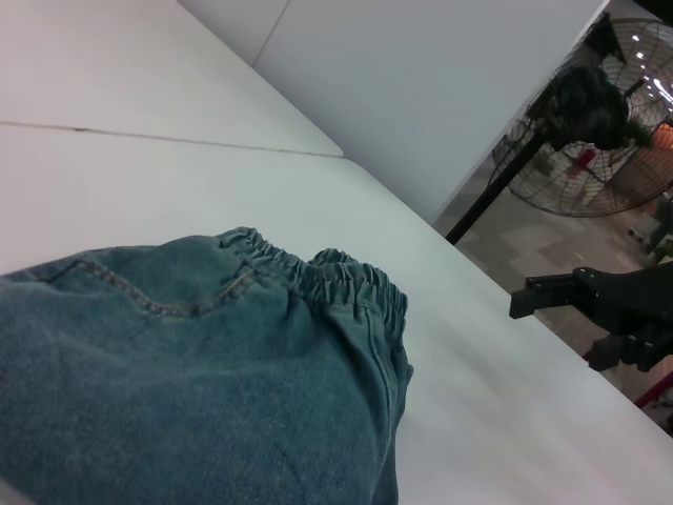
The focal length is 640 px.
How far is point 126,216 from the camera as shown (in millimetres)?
447

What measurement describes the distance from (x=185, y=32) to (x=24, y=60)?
0.418m

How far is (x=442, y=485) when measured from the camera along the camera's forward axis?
1.341 ft

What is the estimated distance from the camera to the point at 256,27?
1.008m

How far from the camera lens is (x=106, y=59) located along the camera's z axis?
2.177 ft

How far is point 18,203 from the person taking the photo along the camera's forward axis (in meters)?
0.390

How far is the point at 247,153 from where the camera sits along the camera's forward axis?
683 mm

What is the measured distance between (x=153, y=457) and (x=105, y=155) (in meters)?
0.301

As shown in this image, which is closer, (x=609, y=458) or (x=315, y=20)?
(x=609, y=458)

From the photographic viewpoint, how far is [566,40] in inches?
33.05

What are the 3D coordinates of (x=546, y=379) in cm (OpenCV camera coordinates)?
(22.1, 12.6, 65.7)

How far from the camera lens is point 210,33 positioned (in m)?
1.009

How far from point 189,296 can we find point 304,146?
48.0 centimetres

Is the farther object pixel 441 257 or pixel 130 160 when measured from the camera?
pixel 441 257

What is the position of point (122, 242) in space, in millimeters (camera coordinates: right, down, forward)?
(-135, -9, 421)

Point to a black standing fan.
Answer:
[589, 116]

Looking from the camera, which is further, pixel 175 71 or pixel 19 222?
pixel 175 71

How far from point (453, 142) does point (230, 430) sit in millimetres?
693
